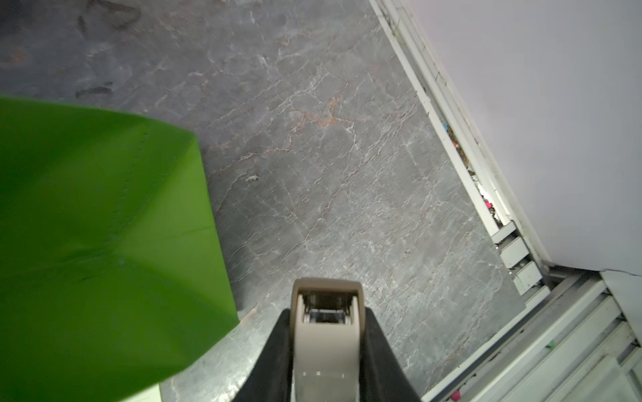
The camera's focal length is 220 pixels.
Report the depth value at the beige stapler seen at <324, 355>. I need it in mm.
About 76 mm.
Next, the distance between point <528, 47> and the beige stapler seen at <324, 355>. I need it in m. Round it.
About 0.29 m.
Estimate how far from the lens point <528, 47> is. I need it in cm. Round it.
About 20 cm.
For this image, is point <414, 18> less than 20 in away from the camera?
Yes.
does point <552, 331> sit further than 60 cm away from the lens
No.
